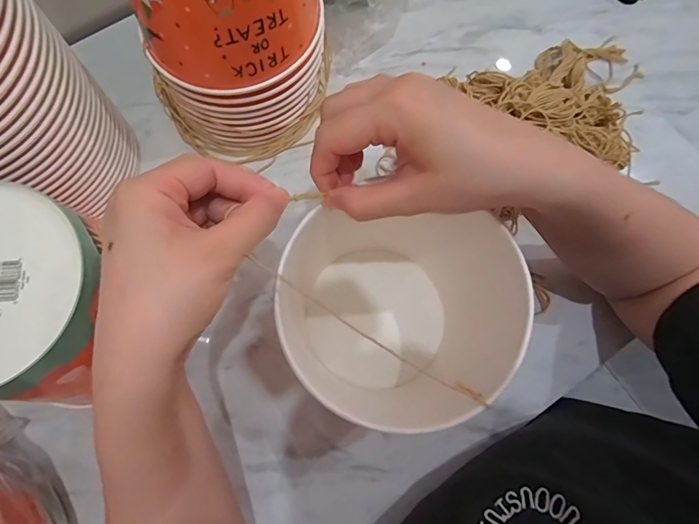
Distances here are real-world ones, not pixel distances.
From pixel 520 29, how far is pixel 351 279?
364mm

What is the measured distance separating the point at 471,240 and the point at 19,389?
365mm

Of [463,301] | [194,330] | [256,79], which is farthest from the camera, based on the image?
[463,301]

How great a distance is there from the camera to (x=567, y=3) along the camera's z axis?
0.500 meters

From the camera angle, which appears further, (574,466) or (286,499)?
(286,499)

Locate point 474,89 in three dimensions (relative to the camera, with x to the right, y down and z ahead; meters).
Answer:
(0.122, -0.171, 0.411)

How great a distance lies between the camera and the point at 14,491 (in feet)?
0.907

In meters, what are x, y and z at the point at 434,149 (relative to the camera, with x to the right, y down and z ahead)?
(0.043, -0.059, 0.214)

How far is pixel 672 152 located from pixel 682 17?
0.181 m

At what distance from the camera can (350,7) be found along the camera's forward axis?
44.9cm

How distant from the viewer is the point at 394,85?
0.723 ft

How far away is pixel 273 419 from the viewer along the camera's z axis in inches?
14.24

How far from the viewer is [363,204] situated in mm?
243

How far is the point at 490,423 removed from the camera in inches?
14.87

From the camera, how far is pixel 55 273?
23.9cm

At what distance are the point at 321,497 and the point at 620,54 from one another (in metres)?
0.563

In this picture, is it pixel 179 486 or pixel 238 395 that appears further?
pixel 238 395

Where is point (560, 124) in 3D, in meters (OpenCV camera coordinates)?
(0.201, -0.131, 0.404)

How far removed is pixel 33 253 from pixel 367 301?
26.3 cm

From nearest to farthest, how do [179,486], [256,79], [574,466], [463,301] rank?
[179,486]
[574,466]
[256,79]
[463,301]

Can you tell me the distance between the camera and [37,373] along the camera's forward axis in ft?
0.794

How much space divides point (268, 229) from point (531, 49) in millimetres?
433

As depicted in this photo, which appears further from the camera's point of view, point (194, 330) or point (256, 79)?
point (256, 79)
